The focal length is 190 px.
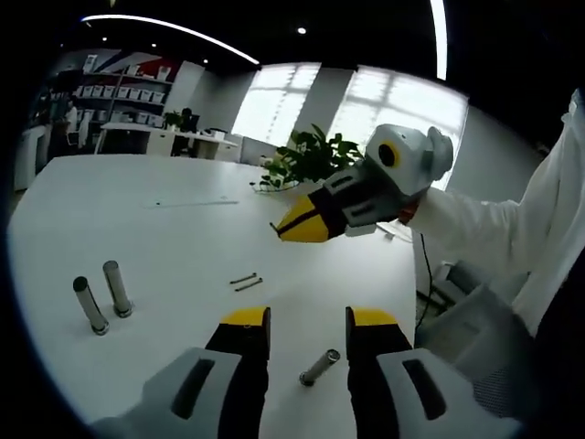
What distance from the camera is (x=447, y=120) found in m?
1.750

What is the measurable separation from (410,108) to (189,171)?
2.679 meters

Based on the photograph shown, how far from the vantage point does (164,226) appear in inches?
11.81

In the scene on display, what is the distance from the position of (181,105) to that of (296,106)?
3.313 metres

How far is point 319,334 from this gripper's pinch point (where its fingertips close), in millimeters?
152

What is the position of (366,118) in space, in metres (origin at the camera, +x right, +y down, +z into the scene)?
(0.851, -1.475, 2.342)

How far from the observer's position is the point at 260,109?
132.65 inches

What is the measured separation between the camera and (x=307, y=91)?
9.162ft

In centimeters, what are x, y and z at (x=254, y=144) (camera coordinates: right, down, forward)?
(-47.0, -72.7, 164.7)

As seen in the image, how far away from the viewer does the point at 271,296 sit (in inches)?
10.62

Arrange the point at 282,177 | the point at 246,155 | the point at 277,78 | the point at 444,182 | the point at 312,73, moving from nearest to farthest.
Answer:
the point at 282,177
the point at 246,155
the point at 444,182
the point at 312,73
the point at 277,78

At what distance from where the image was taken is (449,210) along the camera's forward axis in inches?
8.24

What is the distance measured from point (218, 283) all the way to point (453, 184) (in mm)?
2552

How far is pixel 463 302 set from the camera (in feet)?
0.810

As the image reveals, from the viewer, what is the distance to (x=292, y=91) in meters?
2.950

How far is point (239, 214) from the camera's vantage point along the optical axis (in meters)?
0.489

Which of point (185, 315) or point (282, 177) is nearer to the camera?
point (185, 315)

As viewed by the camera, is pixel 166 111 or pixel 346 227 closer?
pixel 346 227

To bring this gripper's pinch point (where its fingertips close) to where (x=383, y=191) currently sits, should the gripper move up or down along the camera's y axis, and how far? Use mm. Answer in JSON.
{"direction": "up", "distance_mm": 93}

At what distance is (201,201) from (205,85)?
5.663m

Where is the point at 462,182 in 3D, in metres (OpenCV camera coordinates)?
(1.915, -0.501, 1.743)

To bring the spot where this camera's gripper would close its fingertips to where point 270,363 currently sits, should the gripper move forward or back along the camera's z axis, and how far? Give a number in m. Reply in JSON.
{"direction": "forward", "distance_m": 0.052}

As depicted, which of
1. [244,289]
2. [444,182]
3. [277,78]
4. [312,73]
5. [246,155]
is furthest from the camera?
[277,78]

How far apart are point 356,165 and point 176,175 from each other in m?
0.639

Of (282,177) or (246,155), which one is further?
(246,155)

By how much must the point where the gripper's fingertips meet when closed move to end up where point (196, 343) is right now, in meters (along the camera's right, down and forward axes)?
(-0.117, 0.067, 0.035)

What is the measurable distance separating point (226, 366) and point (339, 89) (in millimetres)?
3220
